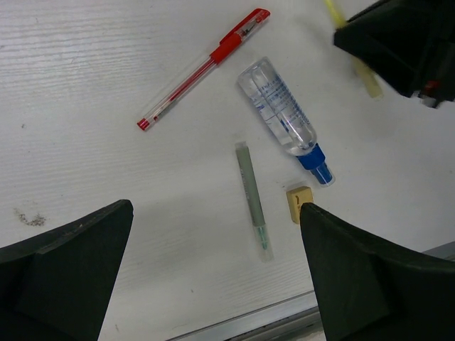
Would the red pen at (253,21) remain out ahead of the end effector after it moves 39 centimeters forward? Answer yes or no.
No.
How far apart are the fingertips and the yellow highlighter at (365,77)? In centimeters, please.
22.6
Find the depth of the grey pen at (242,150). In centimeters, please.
25.1
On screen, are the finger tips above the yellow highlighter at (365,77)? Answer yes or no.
No.
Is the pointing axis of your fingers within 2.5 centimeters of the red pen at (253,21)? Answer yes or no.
No.
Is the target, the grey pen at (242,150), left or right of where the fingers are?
right
